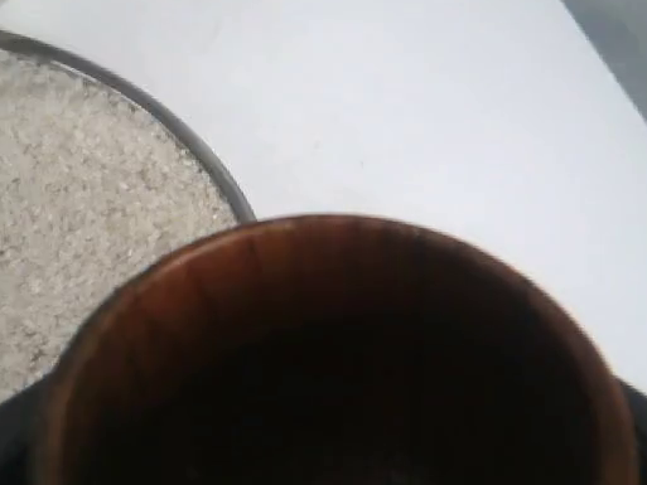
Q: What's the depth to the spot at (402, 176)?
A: Close to 36.2 centimetres.
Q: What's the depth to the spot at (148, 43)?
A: Close to 30.8 centimetres.
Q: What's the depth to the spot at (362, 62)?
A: Close to 37.4 centimetres.
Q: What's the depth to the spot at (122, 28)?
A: Close to 30.4 centimetres.
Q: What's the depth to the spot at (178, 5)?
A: Close to 32.3 centimetres.
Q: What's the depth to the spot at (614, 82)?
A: Close to 49.1 centimetres.
